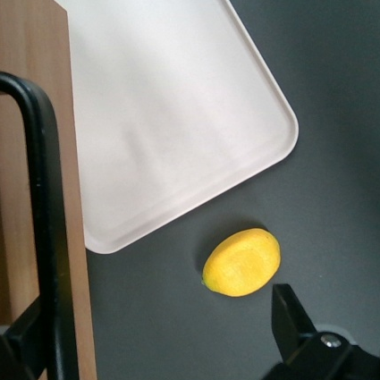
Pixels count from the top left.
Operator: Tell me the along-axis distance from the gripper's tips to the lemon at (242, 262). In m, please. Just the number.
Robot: 0.178
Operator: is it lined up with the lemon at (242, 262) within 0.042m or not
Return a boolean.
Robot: false
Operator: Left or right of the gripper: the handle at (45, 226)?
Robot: left
